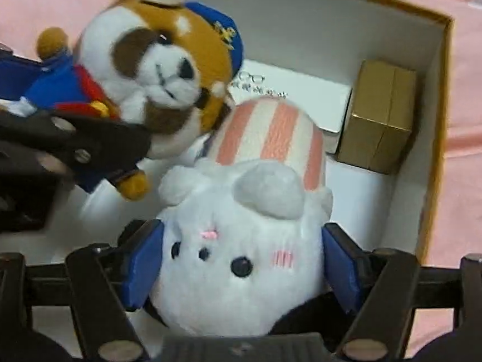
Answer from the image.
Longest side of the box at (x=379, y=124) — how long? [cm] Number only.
8.0
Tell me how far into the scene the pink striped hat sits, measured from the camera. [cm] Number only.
15.7
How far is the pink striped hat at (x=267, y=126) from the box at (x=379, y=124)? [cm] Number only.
13.7
